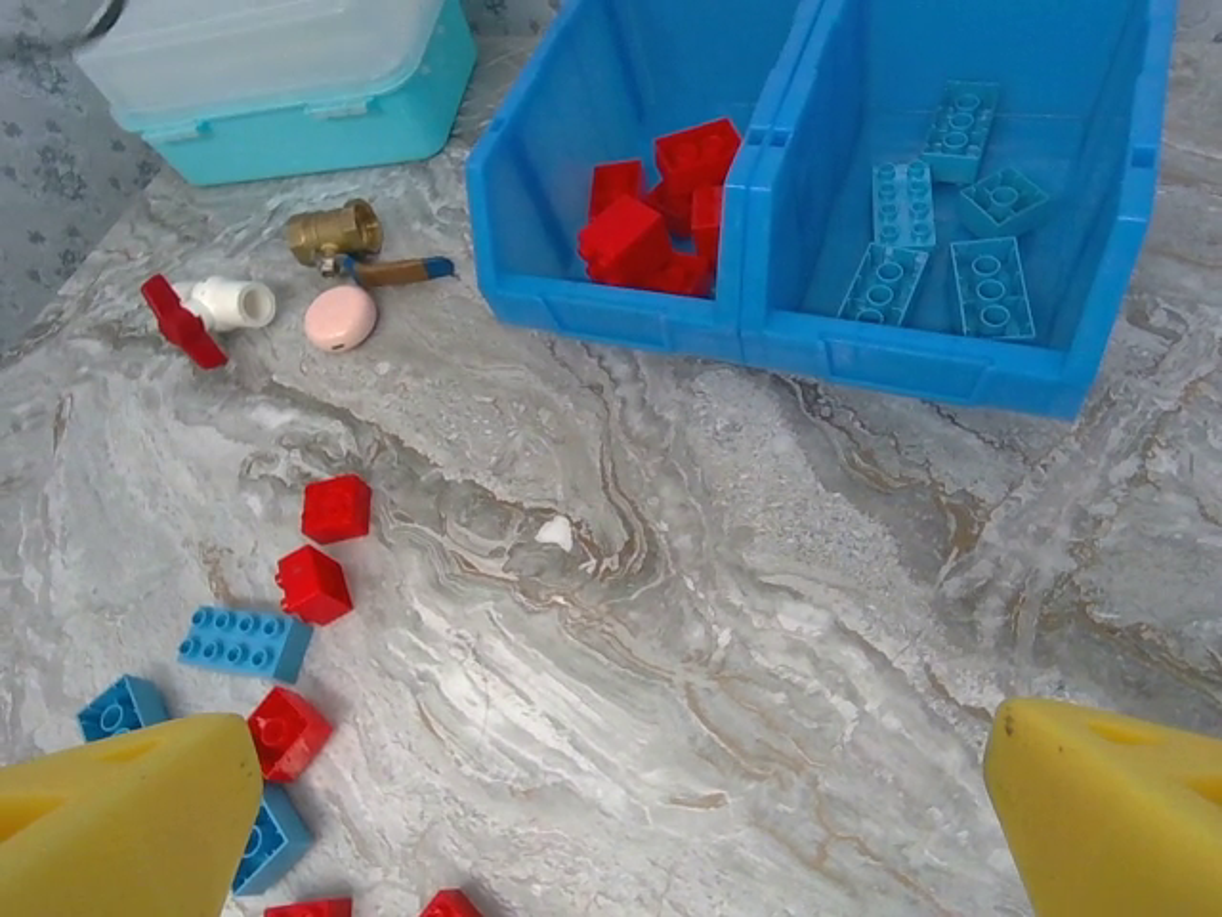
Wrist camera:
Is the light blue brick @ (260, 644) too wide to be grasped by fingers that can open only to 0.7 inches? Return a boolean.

true

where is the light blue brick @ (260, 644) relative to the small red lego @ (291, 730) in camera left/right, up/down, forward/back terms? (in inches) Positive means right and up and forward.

-1.2, +1.3, +1.3

